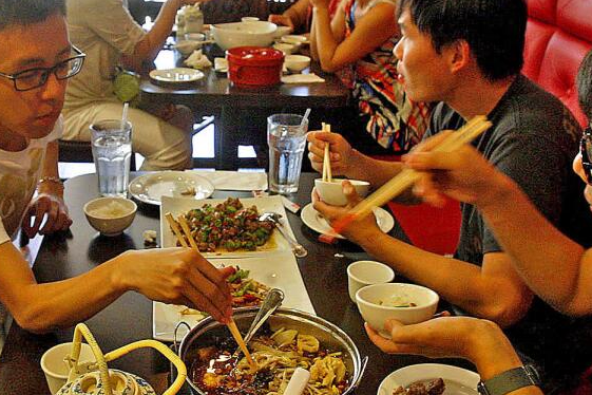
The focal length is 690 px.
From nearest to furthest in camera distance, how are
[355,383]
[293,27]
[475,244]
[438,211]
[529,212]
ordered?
[355,383]
[529,212]
[475,244]
[438,211]
[293,27]

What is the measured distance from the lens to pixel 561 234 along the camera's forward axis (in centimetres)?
146

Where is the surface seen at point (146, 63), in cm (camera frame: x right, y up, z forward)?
(-79, 70, 355)

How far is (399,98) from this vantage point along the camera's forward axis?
3.44 metres

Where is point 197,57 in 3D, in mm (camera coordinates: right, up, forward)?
(-531, 748, 3652)

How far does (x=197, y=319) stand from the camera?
1.35m

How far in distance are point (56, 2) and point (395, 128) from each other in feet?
7.23

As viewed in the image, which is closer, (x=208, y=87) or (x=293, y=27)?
(x=208, y=87)

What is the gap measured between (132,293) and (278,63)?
1.95 m

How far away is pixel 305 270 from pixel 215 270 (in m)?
0.44

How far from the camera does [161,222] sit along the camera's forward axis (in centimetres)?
176

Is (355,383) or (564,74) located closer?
(355,383)

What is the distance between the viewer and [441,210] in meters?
2.83

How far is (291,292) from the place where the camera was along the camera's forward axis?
1501mm

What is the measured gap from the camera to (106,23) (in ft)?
11.1

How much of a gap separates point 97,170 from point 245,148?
2.92m

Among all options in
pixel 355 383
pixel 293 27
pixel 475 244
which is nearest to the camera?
pixel 355 383

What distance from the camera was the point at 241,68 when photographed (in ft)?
10.4

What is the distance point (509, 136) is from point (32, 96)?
3.48 ft

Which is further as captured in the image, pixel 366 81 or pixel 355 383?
pixel 366 81

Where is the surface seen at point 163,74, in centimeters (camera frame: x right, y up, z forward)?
(-65, 59, 327)

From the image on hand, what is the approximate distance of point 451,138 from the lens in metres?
1.39

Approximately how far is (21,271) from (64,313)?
16 cm
